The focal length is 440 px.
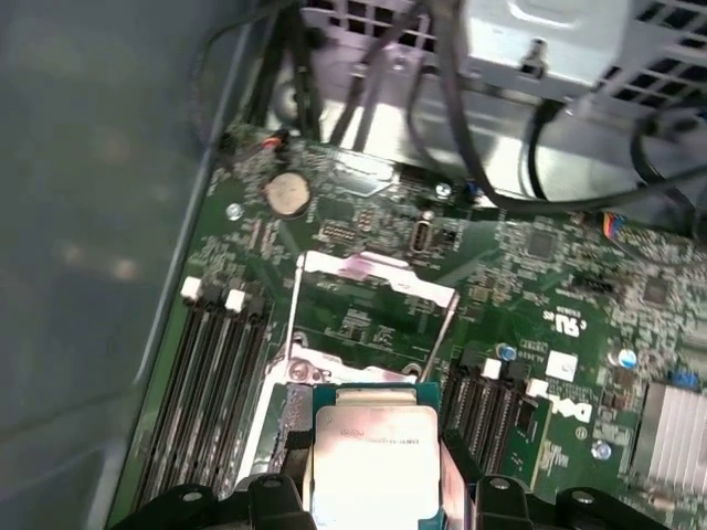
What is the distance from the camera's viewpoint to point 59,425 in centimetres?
14.9

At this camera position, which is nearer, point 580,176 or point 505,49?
point 505,49

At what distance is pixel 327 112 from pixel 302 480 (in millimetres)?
183

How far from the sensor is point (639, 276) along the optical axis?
20.7cm

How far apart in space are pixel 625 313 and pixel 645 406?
4.4cm

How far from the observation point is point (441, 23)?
0.473ft

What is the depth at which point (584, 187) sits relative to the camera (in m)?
0.224

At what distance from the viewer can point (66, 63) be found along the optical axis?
4.47 inches

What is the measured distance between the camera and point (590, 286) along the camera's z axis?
0.675 ft

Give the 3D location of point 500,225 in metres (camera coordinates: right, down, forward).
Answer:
(0.072, -0.021, 0.210)

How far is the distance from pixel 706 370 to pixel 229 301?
22.2 centimetres

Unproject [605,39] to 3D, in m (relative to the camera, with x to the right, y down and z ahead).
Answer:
(0.077, -0.070, 0.132)

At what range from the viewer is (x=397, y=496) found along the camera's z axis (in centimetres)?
14.7

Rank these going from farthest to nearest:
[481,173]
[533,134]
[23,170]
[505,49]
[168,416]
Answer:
[533,134] > [168,416] > [481,173] > [505,49] > [23,170]

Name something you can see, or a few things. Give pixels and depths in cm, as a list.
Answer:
- raised cpu cover [376, 268]: 20.8 cm
- motherboard [618, 266]: 20.7 cm

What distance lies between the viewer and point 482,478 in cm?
11.0

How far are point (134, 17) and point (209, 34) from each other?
49mm

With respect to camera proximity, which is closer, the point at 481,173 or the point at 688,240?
the point at 481,173
